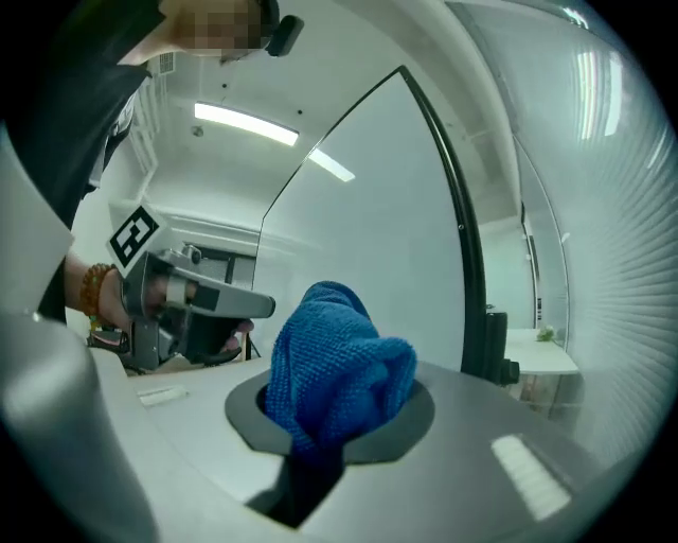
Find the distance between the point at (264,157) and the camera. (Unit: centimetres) Around 208.6 cm.
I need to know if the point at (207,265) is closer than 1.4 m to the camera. no
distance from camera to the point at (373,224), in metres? About 0.277 m from the camera.
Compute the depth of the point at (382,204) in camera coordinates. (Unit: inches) Somewhere near 10.4 in.
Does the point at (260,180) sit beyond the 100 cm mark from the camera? yes
